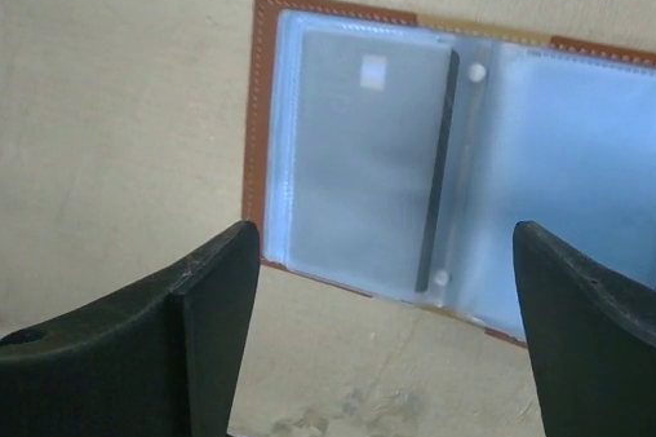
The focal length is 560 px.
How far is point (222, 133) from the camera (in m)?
0.218
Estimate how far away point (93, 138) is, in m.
0.239
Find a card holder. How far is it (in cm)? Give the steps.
Position in the image: (443, 128)
Opposite edges: (485, 325), (533, 33)
Span in the image = √((533 − 485)² + (325 − 33)²) = 296 px
True span ≈ 10.3 cm
Distance from the camera = focal length × true span / span in the image = 560 × 10.3 / 296 = 19.5 cm
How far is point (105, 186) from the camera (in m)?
0.243
